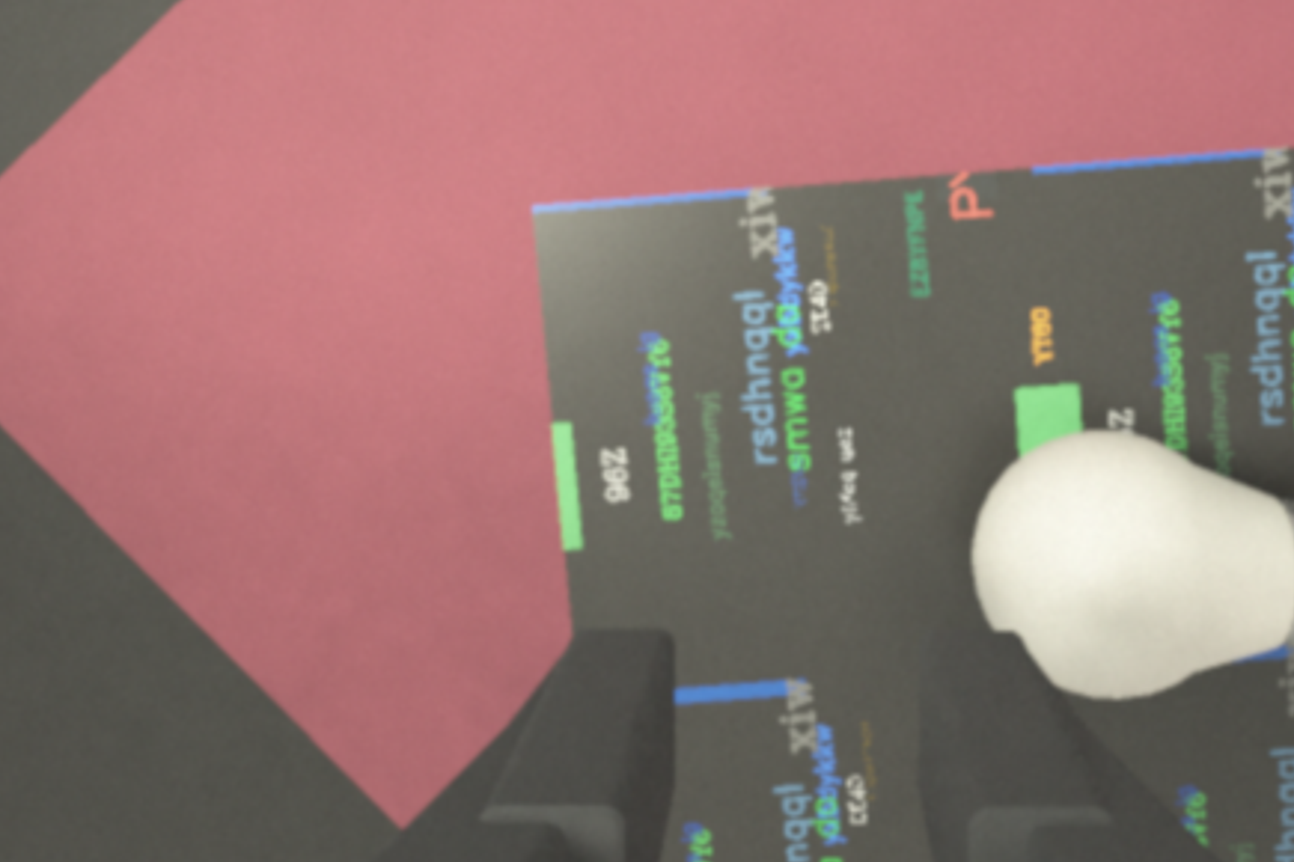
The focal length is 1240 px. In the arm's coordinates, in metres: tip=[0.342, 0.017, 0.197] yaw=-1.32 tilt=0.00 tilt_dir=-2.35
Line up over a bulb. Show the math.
Bulb: pixel (1191, 569)
Spot straight below the gripper: (796, 473)
Offset right in the picture ≈ 0.063 m
Offset up in the picture ≈ -0.005 m
Picture right, in the arm's axes = (cos(yaw), sin(yaw)) = (cos(-1.32), sin(-1.32)) = (0.248, -0.969)
Picture up, in the arm's axes = (-sin(yaw), cos(yaw)) = (0.969, 0.248)
Move = offset right × picture right + offset up × picture up = 0.063 × (0.248, -0.969) + (-0.005) × (0.969, 0.248) = (0.011, -0.062) m
New position = tip + move = (0.342, 0.017) + (0.011, -0.062) = (0.353, -0.045) m
Length of the move = √(0.011² + (-0.062)²) = 0.063 m
Lined up to begin with (within 0.02 m)? 0.063 ≥ 0.02, so no
